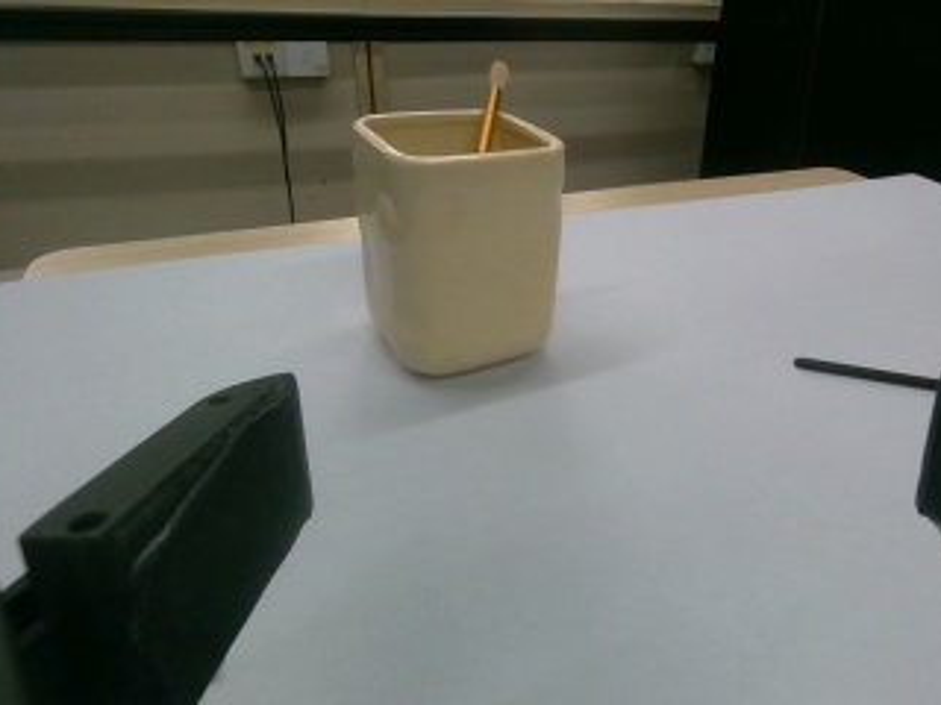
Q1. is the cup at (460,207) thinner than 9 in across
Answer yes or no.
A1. Yes

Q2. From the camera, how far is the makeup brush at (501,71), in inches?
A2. Around 12.8 in.

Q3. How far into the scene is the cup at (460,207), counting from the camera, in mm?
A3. About 267 mm.

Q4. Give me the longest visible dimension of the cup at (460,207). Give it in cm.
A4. Best guess, 13.4 cm.

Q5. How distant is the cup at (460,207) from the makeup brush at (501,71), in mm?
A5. Around 103 mm, point to point.

